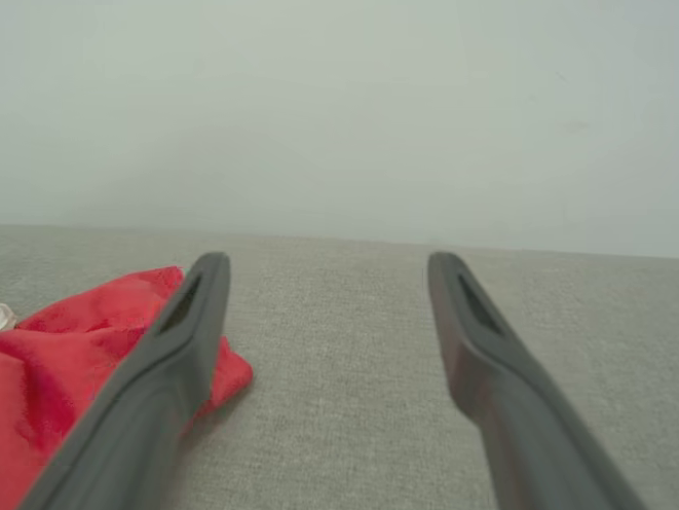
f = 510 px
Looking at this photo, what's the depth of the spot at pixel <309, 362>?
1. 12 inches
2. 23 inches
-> 1. 12 inches
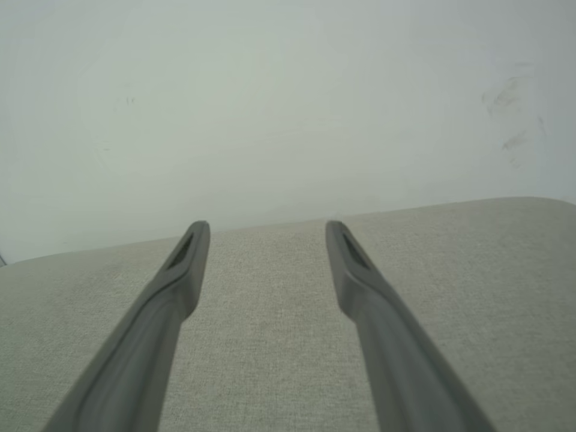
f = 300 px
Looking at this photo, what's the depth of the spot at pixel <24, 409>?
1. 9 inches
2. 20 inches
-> 1. 9 inches
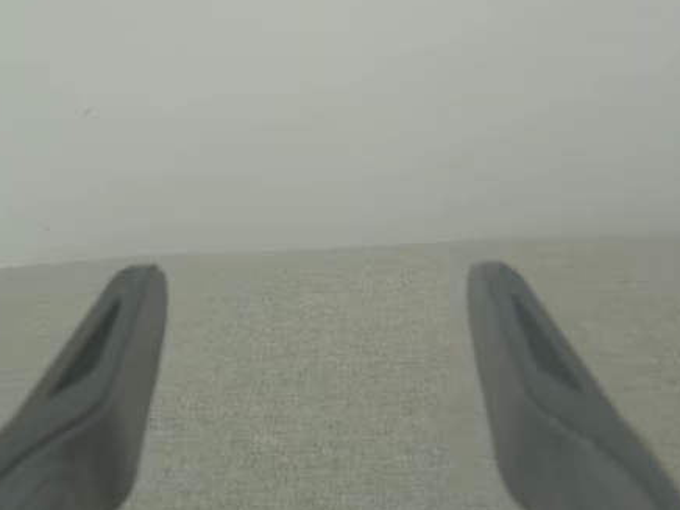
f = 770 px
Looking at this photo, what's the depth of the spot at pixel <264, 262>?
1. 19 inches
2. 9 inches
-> 1. 19 inches
